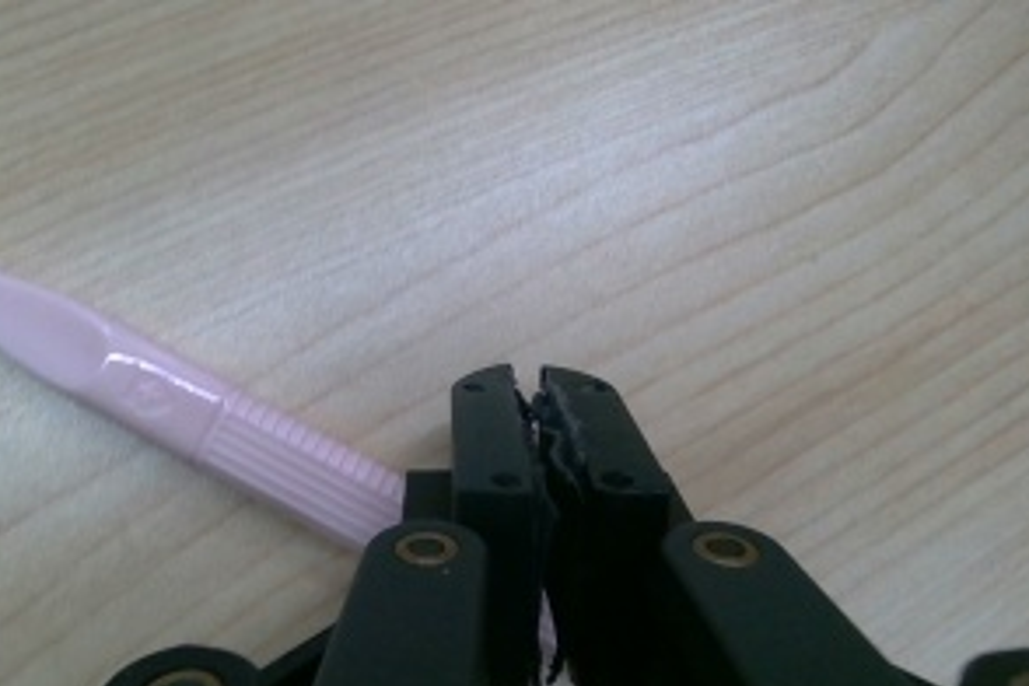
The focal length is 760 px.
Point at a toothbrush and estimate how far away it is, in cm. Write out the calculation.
Location: (169, 400)
Opposite edges: (23, 365), (62, 294)
Span in the image = √((62 − 23)² + (365 − 294)²) = 81 px
Real span ≈ 1.1 cm
Distance = focal length × real span / span in the image = 760 × 1.1 / 81 = 10.3 cm
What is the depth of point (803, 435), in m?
0.124
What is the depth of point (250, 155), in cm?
11.5
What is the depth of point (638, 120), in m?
0.125
